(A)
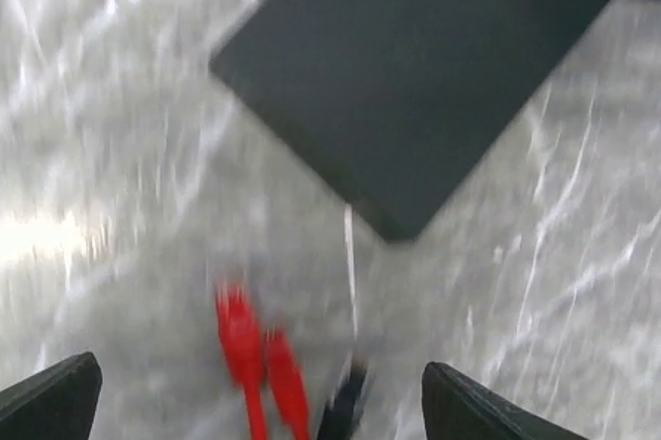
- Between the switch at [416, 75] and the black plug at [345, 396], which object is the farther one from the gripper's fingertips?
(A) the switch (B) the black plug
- (A) the switch
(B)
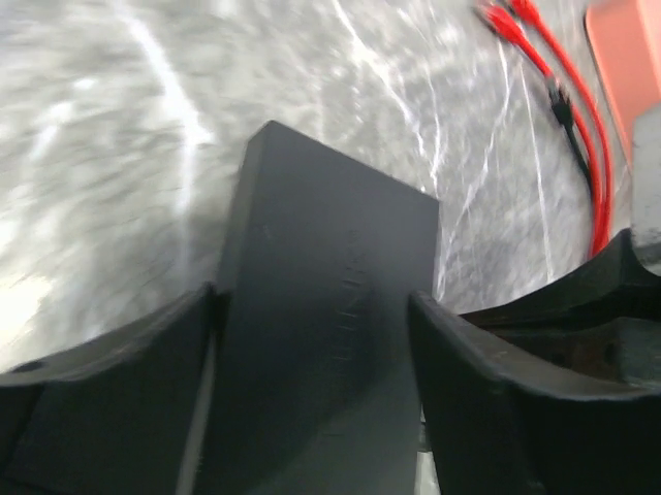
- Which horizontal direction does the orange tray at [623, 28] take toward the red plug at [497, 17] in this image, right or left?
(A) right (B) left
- (B) left
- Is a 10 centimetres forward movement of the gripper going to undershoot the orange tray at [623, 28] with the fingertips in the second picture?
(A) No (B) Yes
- (B) Yes
